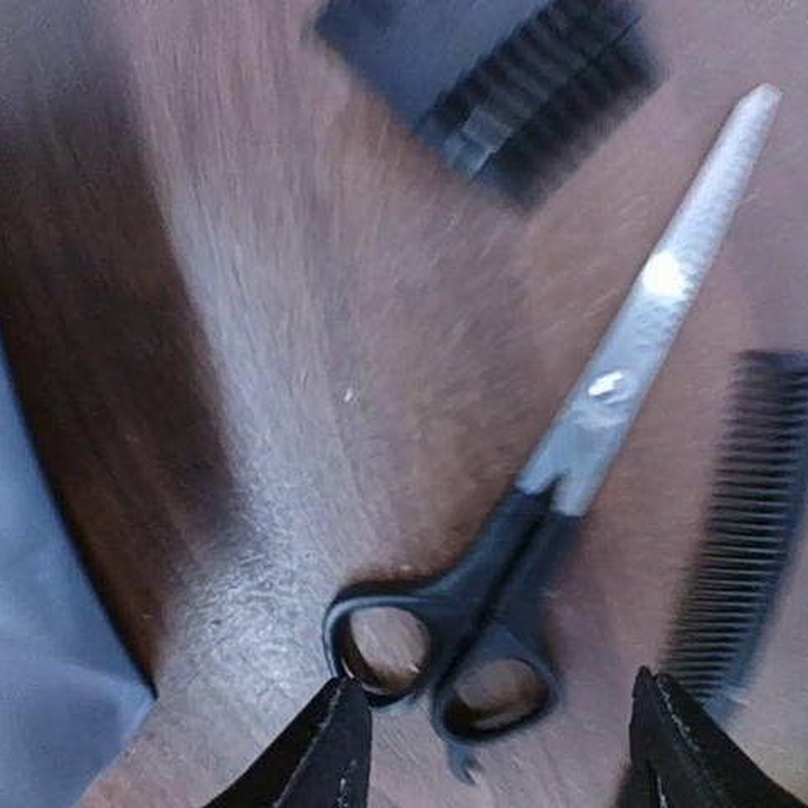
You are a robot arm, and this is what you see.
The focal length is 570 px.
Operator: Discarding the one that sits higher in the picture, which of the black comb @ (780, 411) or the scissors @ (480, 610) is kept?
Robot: The scissors.
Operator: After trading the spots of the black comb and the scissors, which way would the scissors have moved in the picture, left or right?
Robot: Right.
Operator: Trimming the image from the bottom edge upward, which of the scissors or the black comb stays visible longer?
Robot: The black comb.
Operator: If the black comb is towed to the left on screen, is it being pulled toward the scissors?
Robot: Yes.
